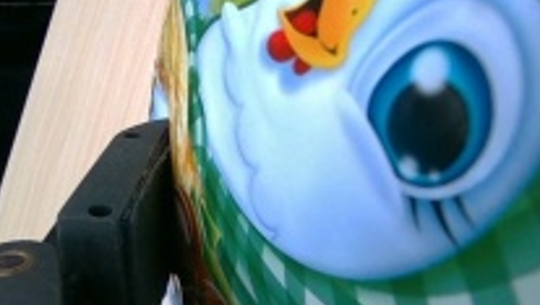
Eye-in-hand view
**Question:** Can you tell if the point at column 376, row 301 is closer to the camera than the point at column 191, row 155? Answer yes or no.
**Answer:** Yes

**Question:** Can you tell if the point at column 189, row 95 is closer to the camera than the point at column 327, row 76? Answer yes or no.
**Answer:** No

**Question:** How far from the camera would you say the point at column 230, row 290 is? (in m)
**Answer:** 0.081 metres

